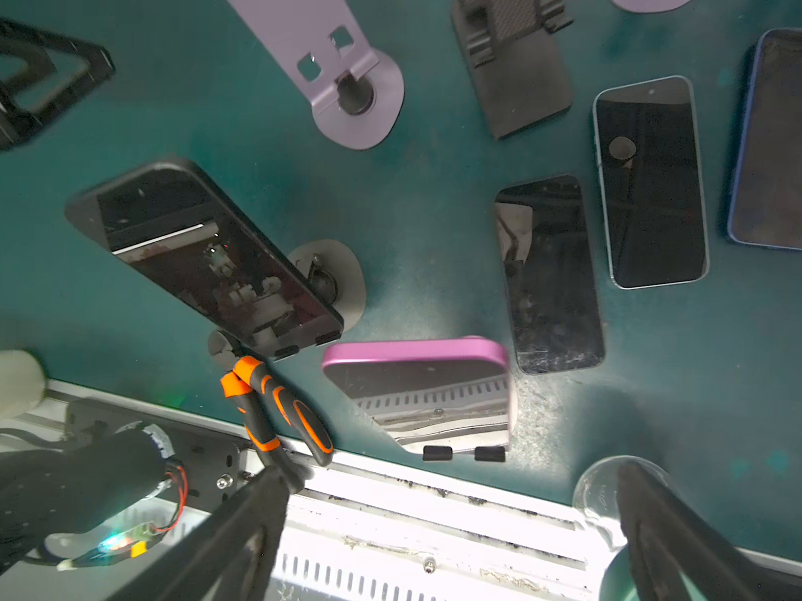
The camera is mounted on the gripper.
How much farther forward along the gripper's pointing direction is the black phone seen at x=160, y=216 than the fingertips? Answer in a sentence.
Projected onto the approach axis, the distance from the fingertips to the black phone seen at x=160, y=216 comes to 10.5 centimetres.

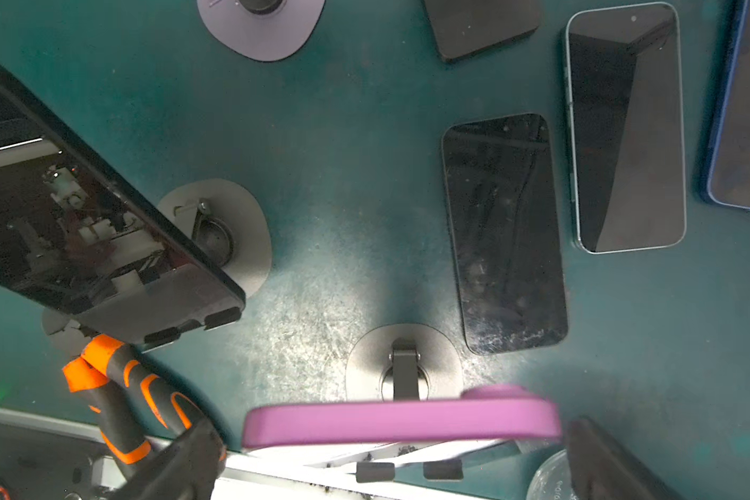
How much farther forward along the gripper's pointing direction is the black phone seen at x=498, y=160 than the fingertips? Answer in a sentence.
Projected onto the approach axis, the distance from the fingertips to the black phone seen at x=498, y=160 comes to 17.3 centimetres.

